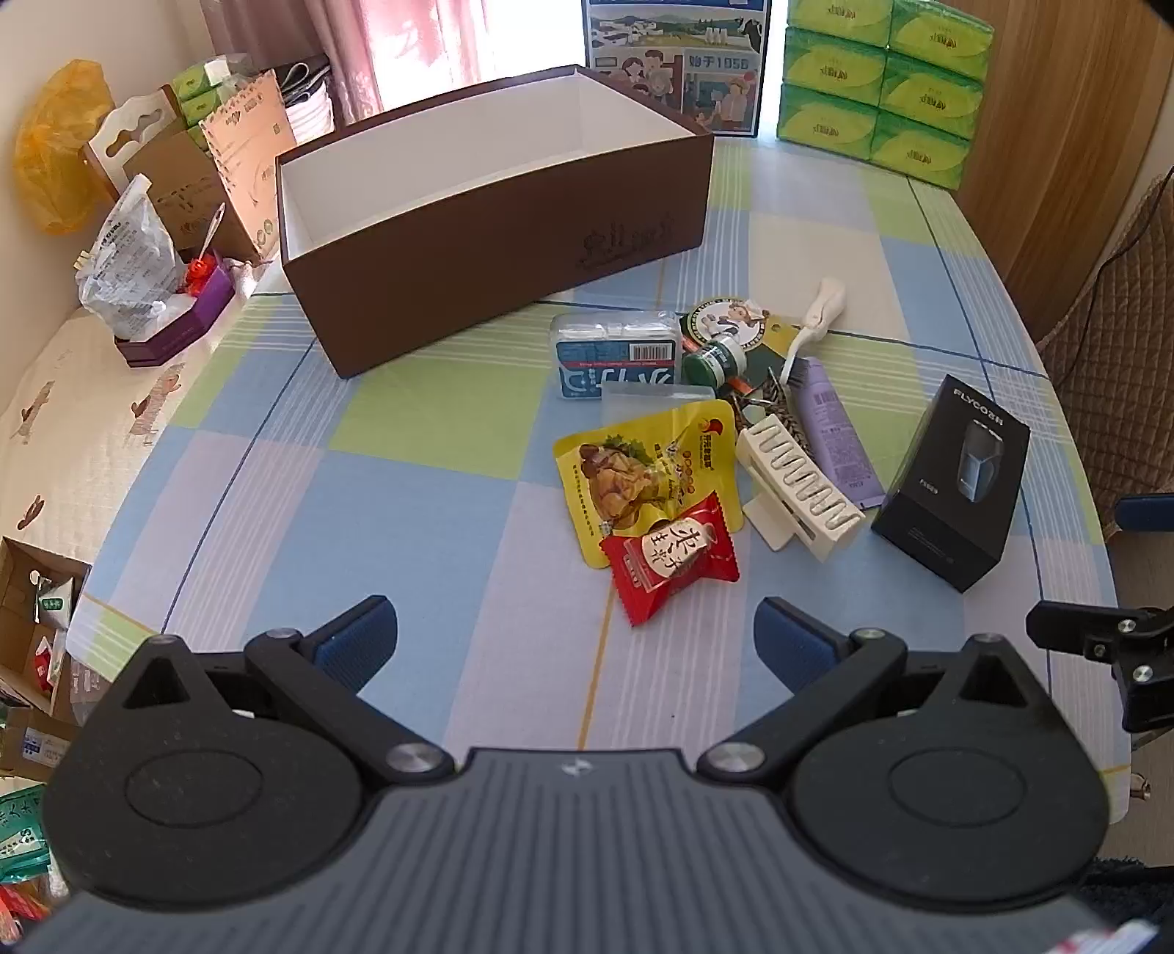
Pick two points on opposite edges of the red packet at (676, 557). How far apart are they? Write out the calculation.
True size ≈ 6.6 cm
Edge pixels: (615, 584), (728, 536)
Size in the image = √((728 - 615)² + (584 - 536)²) = 123 px
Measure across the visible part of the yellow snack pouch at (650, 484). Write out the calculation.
True size ≈ 10.4 cm
Edge pixels: (568, 506), (735, 462)
Size in the image = √((735 - 568)² + (506 - 462)²) = 173 px
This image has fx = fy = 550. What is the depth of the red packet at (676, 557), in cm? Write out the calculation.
Distance from the camera = focal length · true size / size in the image = 550 · 6.6 / 123 = 29.5 cm
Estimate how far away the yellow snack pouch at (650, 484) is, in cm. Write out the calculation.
Distance from the camera = focal length · true size / size in the image = 550 · 10.4 / 173 = 33.1 cm
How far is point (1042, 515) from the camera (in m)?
0.295
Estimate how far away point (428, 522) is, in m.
0.321
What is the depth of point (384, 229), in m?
0.321
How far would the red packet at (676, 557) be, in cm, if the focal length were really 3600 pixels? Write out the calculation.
Distance from the camera = focal length · true size / size in the image = 3600 · 6.6 / 123 = 193.2 cm
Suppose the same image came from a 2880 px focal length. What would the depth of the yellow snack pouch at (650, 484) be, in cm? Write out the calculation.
Distance from the camera = focal length · true size / size in the image = 2880 · 10.4 / 173 = 173.1 cm
